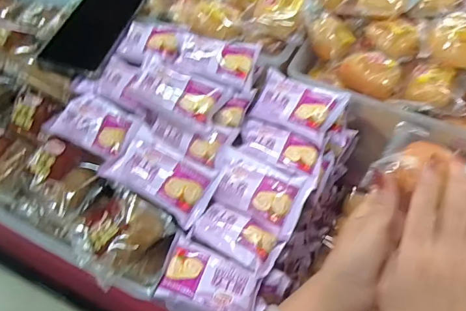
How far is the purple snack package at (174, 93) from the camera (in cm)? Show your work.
Edges: (137, 68), (222, 106)
Real size ≈ 10.5 cm
Apparent size = sqrt((222 - 137)^2 + (106 - 68)^2) = 93 px
Focal length ≈ 370 px
Depth = focal length * real size / apparent size = 370 * 10.5 / 93 = 41.8 cm
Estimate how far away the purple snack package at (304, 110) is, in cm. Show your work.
Edges: (261, 90), (337, 120)
Real size ≈ 9.4 cm
Apparent size = sqrt((337 - 261)^2 + (120 - 90)^2) = 82 px
Depth = focal length * real size / apparent size = 370 * 9.4 / 82 = 42.4 cm
